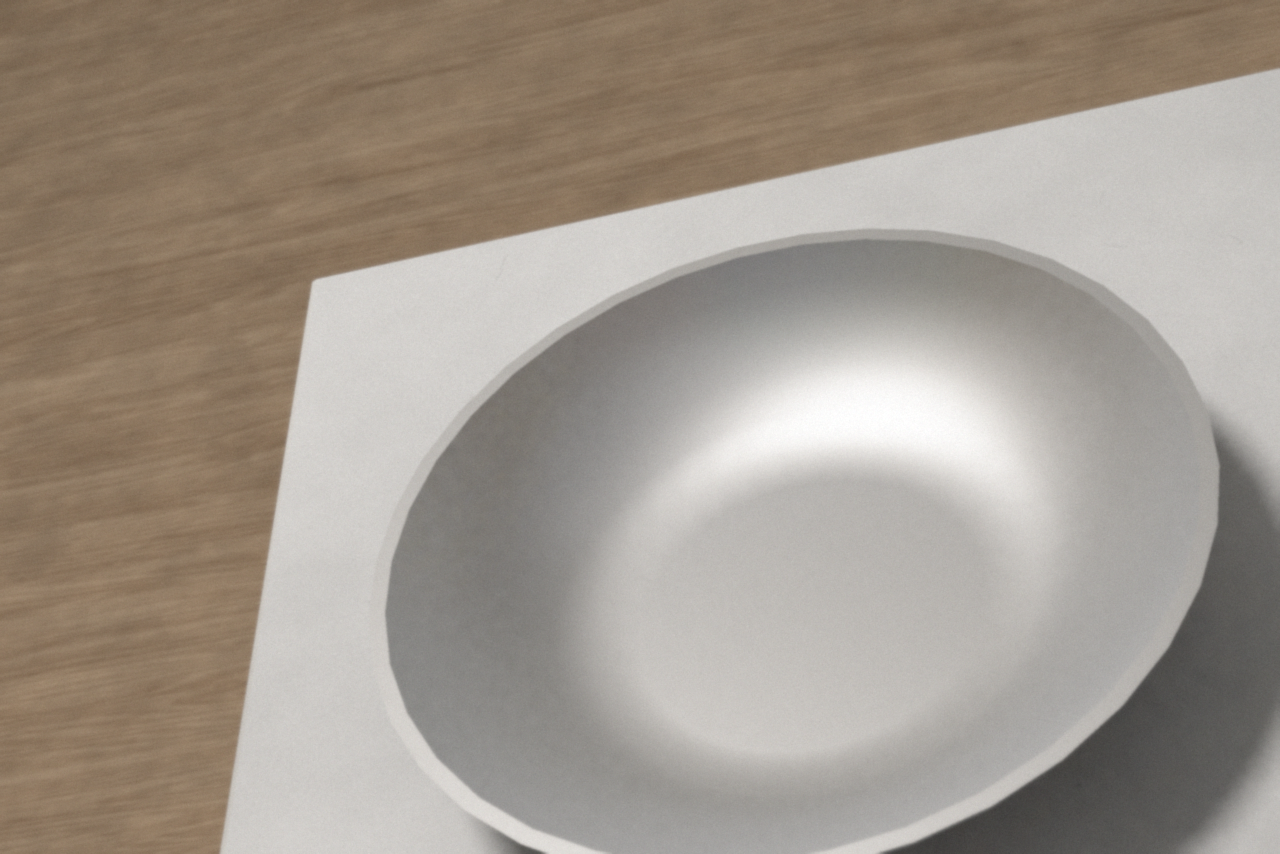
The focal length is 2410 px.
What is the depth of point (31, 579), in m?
1.911
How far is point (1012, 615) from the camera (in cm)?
40.7
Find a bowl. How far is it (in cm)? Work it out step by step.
Pixel: (795, 550)
Endpoints: (383, 541), (1212, 541)
Size in pixels = 1212 - 383 = 829 px
Real size ≈ 14.4 cm
Depth = focal length * real size / size in pixels = 2410 * 14.4 / 829 = 41.9 cm
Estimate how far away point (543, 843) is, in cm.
36.9
